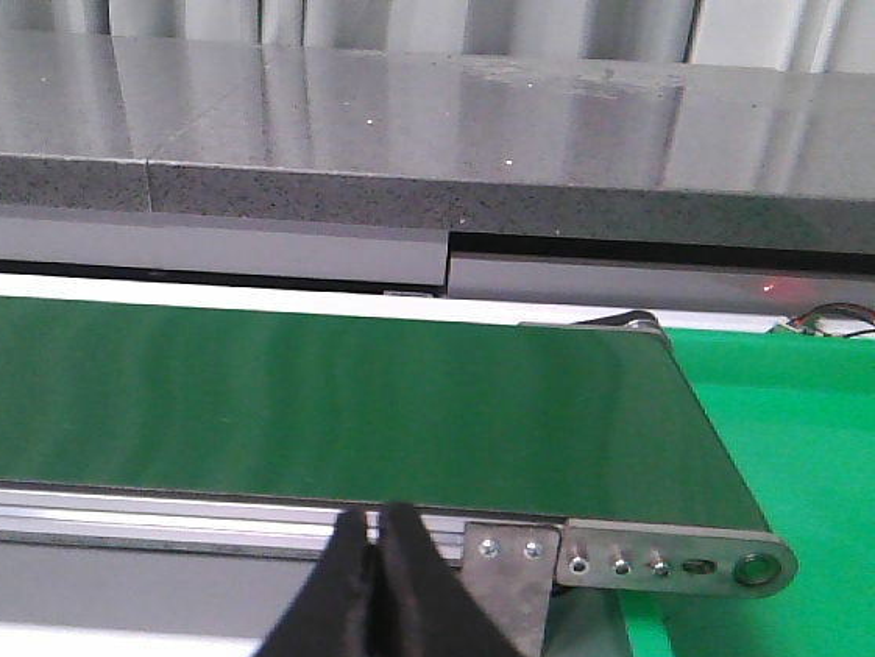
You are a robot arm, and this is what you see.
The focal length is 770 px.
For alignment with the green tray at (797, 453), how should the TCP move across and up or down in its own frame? 23.1 centimeters right; 13.0 centimeters down
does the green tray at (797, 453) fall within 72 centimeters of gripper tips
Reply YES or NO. YES
